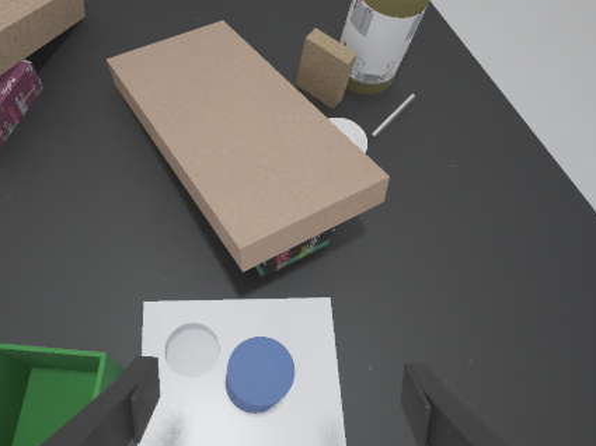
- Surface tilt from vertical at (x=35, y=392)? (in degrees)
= 90
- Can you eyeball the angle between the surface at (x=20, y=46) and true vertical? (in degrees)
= 0
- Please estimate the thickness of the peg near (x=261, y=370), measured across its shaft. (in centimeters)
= 4.2
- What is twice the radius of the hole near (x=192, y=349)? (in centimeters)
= 4.0
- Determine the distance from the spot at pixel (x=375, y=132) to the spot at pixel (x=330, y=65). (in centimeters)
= 7.7
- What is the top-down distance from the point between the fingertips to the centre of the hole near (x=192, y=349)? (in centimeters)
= 6.2
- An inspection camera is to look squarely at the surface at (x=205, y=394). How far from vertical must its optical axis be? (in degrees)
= 0
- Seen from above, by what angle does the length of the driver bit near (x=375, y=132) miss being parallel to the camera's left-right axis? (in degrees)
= 50
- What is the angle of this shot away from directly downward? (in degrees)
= 28
